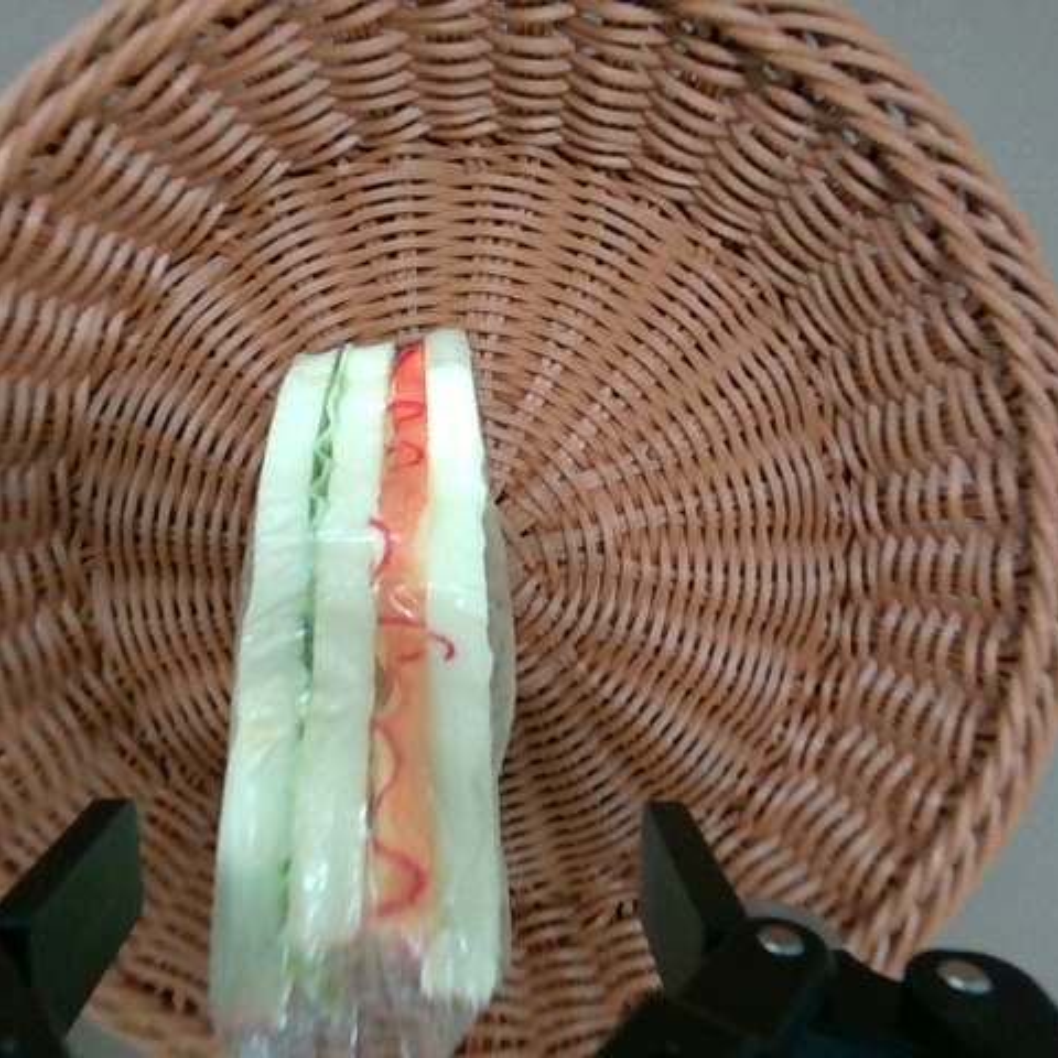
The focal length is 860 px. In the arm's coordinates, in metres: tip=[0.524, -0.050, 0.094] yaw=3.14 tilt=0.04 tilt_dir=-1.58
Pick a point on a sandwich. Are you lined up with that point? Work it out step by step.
Sandwich: at (366, 706)
Where the gripper would land: (396, 814)
Offset right in the image: about -0.005 m
Offset up in the image: about 0.023 m
Image right, in the arm's axes = (cos(yaw), sin(yaw)) = (cos(3.14), sin(3.14)) = (-1.000, 0.002)
Image up, in the arm's axes = (-sin(yaw), cos(yaw)) = (-0.002, -1.000)
Move = offset right * image right + offset up * image up = -0.005 * (-1.000, 0.002) + 0.023 * (-0.002, -1.000) = (0.005, -0.023) m
Goal = tip + move = (0.524, -0.050) + (0.005, -0.023) = (0.529, -0.073) m
Length of the move = sqrt(0.005^2 + (-0.023)^2) = 0.024 m
Lined up (within 0.02 m)? 0.024 >= 0.02, so no
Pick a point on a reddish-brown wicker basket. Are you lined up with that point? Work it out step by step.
Reddish-brown wicker basket: at (785, 441)
Where the gripper would land: (396, 814)
Offset right in the image: about 0.102 m
Offset up in the image: about 0.069 m
Image right, in the arm's axes = (cos(yaw), sin(yaw)) = (cos(3.14), sin(3.14)) = (-1.000, 0.002)
Image up, in the arm's axes = (-sin(yaw), cos(yaw)) = (-0.002, -1.000)
Move = offset right * image right + offset up * image up = 0.102 * (-1.000, 0.002) + 0.069 * (-0.002, -1.000) = (-0.102, -0.069) m
Goal = tip + move = (0.524, -0.050) + (-0.102, -0.069) = (0.422, -0.119) m
Length of the move = sqrt((-0.102)^2 + (-0.069)^2) = 0.123 m
Lined up (within 0.02 m)? 0.123 >= 0.02, so no
